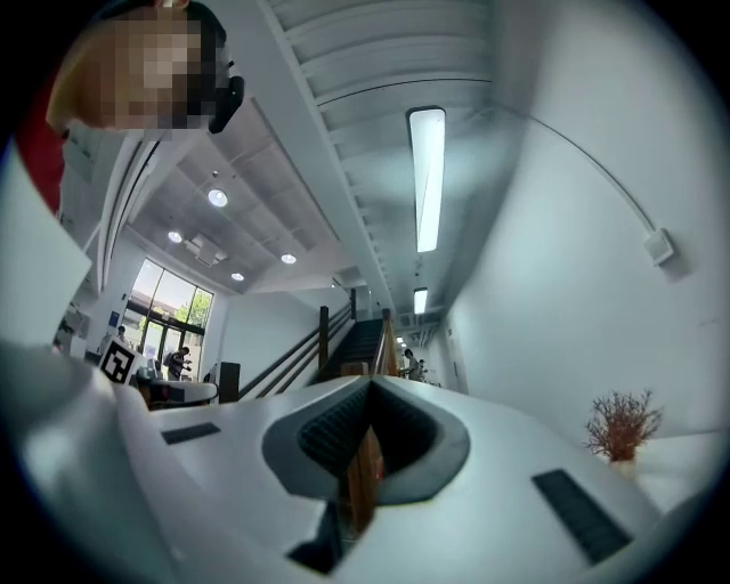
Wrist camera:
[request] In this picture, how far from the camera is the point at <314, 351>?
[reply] 10.3 feet
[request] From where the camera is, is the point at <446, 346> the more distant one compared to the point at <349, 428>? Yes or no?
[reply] Yes
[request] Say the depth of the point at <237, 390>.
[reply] 4.5 feet
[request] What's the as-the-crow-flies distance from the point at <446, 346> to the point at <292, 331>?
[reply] 12.2 feet
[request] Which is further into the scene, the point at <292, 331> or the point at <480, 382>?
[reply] The point at <292, 331>
